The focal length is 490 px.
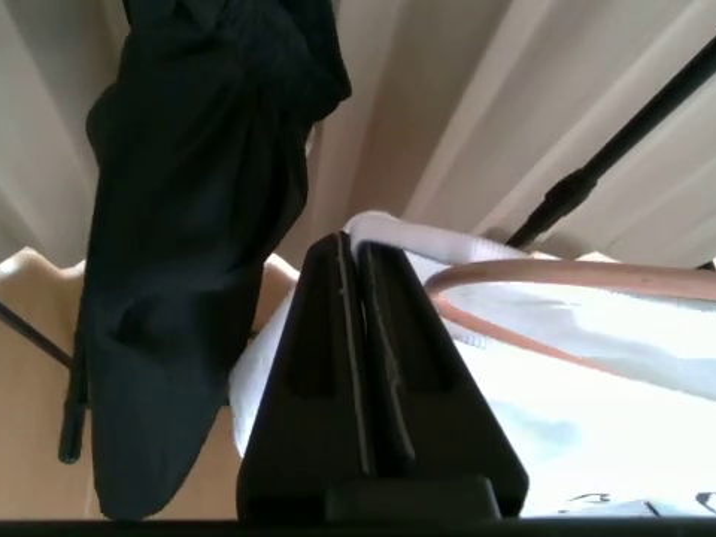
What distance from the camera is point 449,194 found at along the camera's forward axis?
3.720ft

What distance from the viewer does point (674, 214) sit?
1.195 m

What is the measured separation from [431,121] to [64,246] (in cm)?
89.2

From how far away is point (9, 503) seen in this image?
0.955 meters

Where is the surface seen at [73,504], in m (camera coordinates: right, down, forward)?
(-0.614, 0.512, 0.981)

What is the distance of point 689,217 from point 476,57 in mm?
757

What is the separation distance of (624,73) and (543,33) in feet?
0.508

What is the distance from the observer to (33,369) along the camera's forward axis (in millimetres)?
1087

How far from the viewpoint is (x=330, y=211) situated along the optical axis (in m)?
1.185

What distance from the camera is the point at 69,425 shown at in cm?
104.2

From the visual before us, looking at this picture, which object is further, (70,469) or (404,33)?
(70,469)

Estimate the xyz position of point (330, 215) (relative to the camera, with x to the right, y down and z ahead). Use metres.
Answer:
(-0.072, -0.132, 1.199)

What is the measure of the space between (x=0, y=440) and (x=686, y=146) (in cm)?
154.7

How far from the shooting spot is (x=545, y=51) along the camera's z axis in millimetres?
782

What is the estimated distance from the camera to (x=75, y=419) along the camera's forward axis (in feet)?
3.446

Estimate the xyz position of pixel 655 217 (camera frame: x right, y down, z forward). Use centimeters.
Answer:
(70.1, -12.2, 120.6)

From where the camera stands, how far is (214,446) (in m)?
1.094

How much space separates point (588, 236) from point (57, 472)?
1.382 metres

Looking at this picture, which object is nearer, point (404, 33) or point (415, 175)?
point (404, 33)

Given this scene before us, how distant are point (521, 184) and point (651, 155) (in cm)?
23.8

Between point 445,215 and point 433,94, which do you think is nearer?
point 433,94
